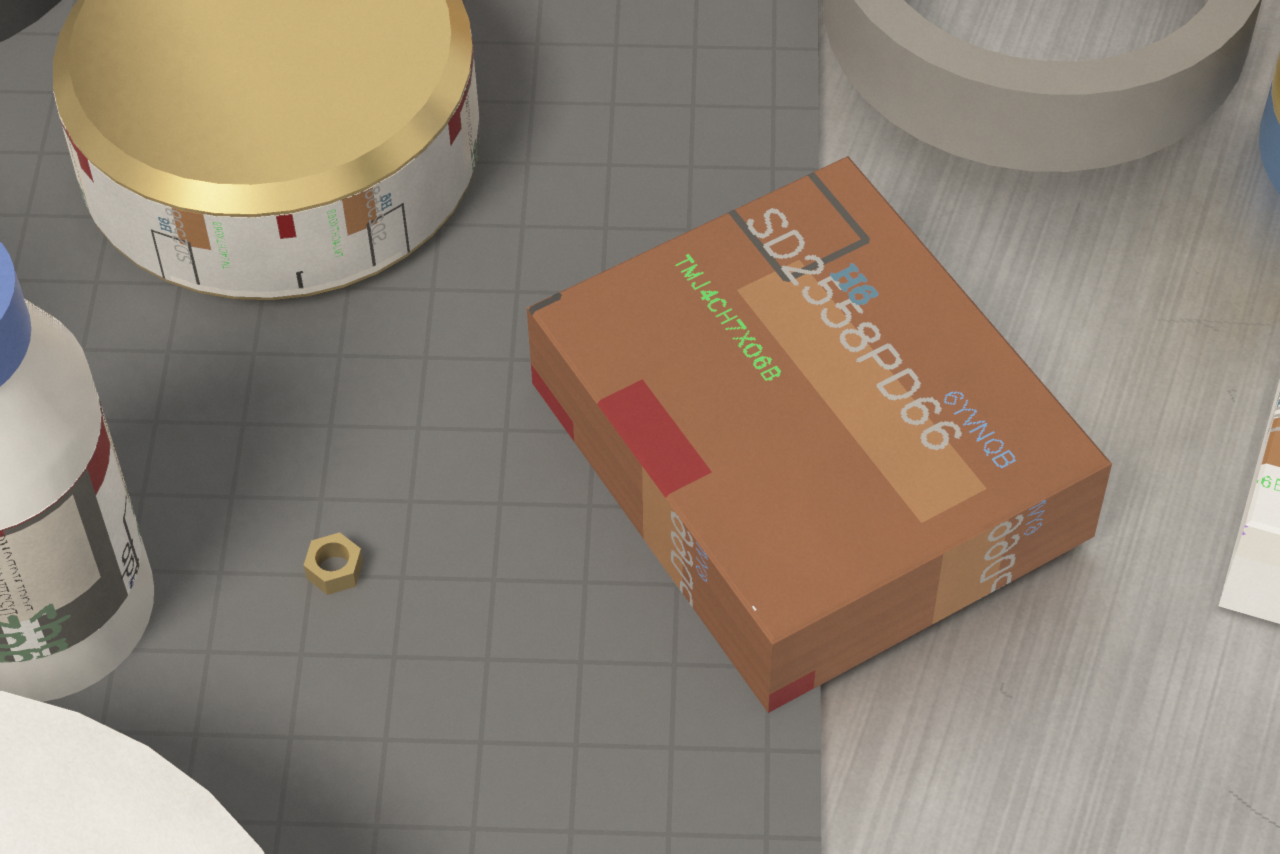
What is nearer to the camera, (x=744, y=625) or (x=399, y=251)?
(x=744, y=625)

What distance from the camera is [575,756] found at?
47.0 centimetres

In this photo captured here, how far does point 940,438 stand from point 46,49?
0.738 ft

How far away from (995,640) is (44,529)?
175 millimetres

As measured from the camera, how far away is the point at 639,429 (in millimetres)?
479

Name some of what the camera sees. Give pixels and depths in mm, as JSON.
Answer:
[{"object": "can", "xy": [268, 135], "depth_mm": 510}, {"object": "box", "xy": [814, 429], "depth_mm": 479}]

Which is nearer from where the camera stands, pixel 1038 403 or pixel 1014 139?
pixel 1038 403

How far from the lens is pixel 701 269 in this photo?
501 millimetres

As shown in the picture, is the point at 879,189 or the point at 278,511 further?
the point at 879,189

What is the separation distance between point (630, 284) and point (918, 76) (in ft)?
0.287

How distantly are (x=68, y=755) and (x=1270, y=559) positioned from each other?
0.705ft

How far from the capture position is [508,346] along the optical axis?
0.524 meters

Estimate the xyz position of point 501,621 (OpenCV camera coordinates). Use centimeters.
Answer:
(-2.6, 3.6, 48.7)

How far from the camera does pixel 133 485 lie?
0.505 metres

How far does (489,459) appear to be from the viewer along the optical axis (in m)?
0.508

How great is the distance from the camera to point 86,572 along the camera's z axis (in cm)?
45.5

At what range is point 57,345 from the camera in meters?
0.432

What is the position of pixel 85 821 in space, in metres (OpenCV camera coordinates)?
(-0.092, 0.066, 0.433)
